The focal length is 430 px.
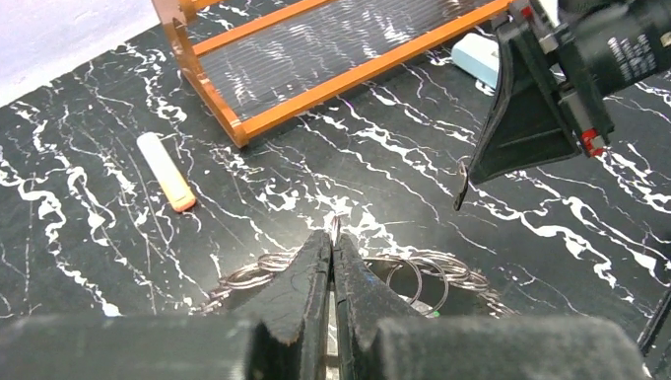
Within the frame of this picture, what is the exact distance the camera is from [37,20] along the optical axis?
54.5 centimetres

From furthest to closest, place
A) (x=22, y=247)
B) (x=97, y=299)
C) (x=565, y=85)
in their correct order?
(x=22, y=247), (x=97, y=299), (x=565, y=85)

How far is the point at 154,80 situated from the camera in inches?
22.09

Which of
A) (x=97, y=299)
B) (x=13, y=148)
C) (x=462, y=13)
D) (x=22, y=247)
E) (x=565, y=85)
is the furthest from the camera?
(x=462, y=13)

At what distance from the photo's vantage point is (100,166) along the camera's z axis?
0.479 m

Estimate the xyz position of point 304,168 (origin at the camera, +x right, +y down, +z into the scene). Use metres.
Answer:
(-0.033, -0.024, 0.465)

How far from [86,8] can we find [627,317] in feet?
2.372

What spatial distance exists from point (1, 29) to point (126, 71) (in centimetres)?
14.6

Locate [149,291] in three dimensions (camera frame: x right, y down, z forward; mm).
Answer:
(-170, 93, 390)

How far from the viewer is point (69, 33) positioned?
57.9 cm

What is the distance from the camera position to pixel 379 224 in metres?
0.420

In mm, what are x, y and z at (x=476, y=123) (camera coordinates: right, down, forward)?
(164, -77, 492)

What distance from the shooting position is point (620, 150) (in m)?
0.462

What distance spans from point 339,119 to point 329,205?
12.1 cm

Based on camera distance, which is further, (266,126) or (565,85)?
(266,126)

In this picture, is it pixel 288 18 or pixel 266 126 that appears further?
pixel 288 18

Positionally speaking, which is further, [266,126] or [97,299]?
[266,126]

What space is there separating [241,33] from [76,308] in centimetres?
38.9

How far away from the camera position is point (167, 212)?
439mm

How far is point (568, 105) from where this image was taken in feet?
0.850

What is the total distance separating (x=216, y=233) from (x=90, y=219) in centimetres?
13.6

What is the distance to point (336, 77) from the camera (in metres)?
0.546

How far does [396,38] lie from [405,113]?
133 millimetres
